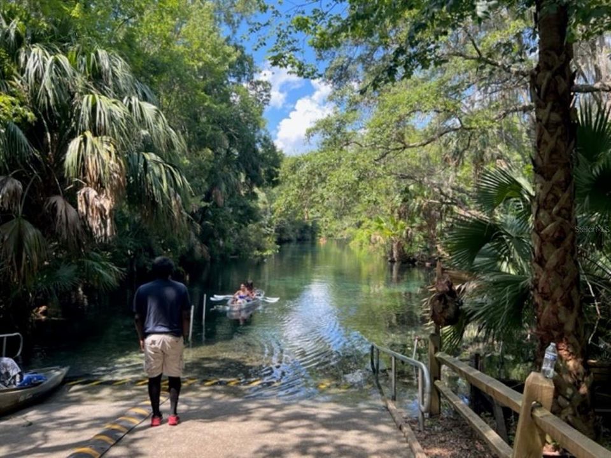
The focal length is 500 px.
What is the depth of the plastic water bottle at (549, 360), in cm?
284.4
